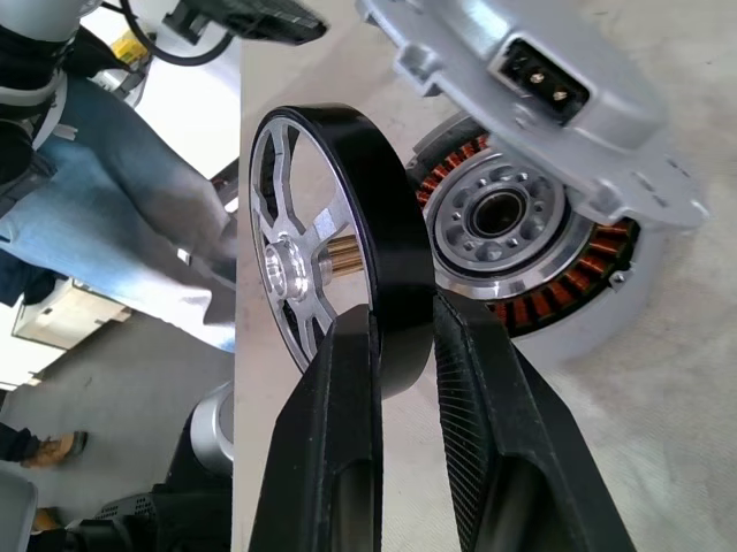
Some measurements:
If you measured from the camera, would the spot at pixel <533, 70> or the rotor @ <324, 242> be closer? spot at pixel <533, 70>
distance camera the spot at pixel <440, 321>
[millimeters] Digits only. 90
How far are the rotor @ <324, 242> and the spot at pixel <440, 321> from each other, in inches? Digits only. 1.8
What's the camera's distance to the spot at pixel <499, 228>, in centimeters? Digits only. 15.5
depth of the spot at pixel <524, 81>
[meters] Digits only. 0.093
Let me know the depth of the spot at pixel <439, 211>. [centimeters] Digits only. 15.5
